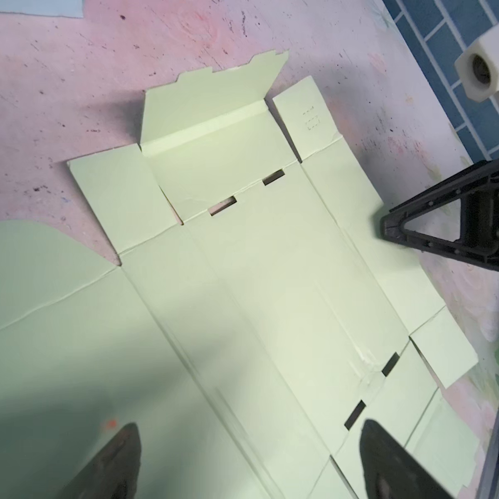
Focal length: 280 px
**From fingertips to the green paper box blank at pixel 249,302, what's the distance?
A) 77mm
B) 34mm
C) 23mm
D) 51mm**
A

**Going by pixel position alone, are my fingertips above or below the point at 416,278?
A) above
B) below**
B

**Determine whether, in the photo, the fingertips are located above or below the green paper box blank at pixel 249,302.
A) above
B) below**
B

